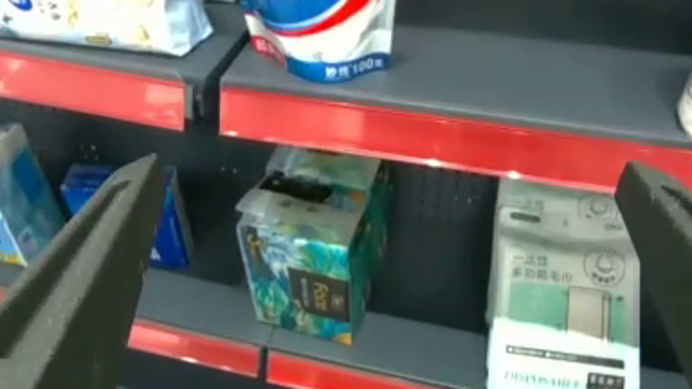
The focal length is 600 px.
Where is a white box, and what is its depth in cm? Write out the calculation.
Position in the image: (564, 314)
Edges: (489, 294), (638, 299)
Size in the image = √((638 − 489)² + (299 − 294)²) = 149 px
Actual size ≈ 17.6 cm
Distance from the camera = focal length × actual size ÷ size in the image = 600 × 17.6 ÷ 149 = 70.9 cm
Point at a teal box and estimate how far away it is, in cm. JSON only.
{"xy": [307, 240], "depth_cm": 63.4}
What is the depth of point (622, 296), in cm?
70.7
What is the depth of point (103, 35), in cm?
49.7
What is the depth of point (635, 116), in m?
0.46
